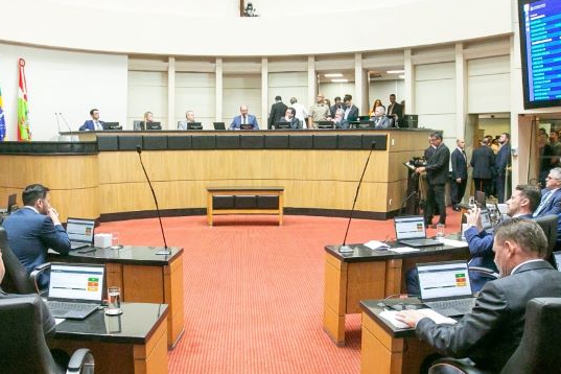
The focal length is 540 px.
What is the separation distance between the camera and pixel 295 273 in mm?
6282

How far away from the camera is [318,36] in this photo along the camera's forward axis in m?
12.2

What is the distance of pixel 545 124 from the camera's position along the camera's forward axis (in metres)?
10.00

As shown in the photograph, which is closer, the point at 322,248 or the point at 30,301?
the point at 30,301

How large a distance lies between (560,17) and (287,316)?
6287 mm

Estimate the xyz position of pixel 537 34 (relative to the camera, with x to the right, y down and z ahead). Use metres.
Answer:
(3.78, -2.26, 8.64)

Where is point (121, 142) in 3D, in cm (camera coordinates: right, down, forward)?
(-296, -82, 975)

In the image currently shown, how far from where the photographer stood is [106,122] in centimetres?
1027

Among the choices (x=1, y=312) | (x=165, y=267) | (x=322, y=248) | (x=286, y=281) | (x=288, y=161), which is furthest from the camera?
(x=288, y=161)

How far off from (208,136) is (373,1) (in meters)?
4.70

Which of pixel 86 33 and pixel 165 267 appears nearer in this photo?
pixel 165 267

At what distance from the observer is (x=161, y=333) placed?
8.81ft

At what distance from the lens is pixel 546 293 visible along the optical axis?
2.13 metres

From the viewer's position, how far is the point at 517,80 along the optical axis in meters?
9.65

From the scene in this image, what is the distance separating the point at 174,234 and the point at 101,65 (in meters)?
4.99

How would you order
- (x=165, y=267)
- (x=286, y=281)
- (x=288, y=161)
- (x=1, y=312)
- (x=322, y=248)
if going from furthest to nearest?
(x=288, y=161), (x=322, y=248), (x=286, y=281), (x=165, y=267), (x=1, y=312)

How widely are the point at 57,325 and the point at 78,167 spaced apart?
21.7 feet

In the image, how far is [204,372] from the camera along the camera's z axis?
3.61 meters

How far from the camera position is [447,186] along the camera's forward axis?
968cm

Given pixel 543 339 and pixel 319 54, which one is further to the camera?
pixel 319 54

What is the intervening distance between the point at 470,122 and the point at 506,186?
182 centimetres

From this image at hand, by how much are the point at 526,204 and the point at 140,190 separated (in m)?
7.43

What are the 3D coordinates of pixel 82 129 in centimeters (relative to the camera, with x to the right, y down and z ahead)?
(-396, -115, 1039)
